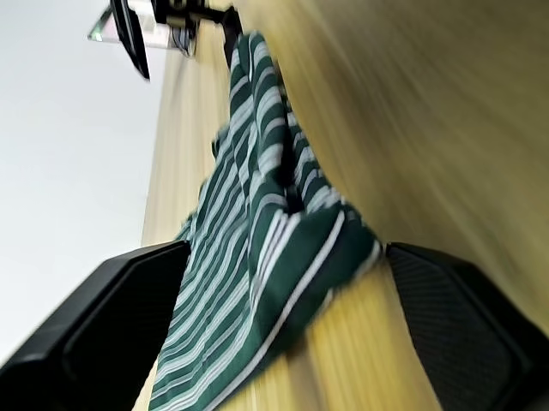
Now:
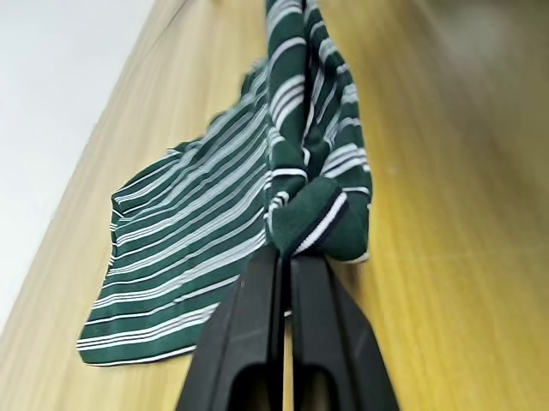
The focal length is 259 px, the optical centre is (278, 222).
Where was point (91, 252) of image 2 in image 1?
hidden
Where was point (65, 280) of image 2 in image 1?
hidden
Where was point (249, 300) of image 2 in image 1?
on the gripper
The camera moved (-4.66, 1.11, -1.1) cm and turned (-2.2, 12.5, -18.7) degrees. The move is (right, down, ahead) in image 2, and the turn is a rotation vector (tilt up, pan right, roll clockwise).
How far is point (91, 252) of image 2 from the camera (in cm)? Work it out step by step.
In image 1: hidden, so can't triangulate
Depth by eye: about 37.5 cm
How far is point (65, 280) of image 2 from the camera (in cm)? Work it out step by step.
In image 1: hidden, so can't triangulate
Depth by eye: about 38.9 cm
